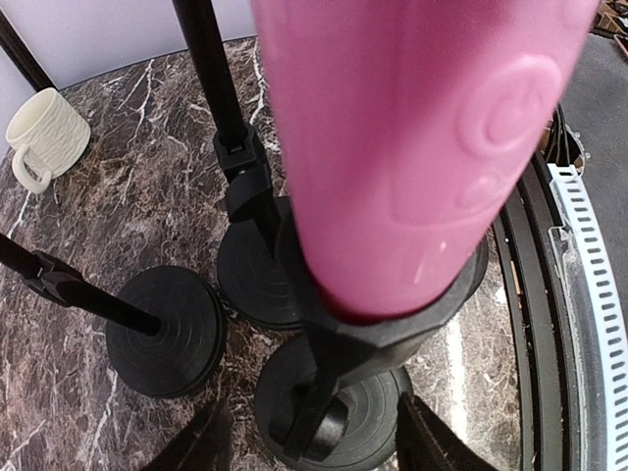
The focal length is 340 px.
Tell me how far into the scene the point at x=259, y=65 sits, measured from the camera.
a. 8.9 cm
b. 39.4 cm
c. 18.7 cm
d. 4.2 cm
b

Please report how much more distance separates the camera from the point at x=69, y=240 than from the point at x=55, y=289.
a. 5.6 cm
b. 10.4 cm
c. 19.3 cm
c

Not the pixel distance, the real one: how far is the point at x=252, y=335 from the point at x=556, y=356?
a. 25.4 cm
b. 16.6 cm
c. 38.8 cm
a

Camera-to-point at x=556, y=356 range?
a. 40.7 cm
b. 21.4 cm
b

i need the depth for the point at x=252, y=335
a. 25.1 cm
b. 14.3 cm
a

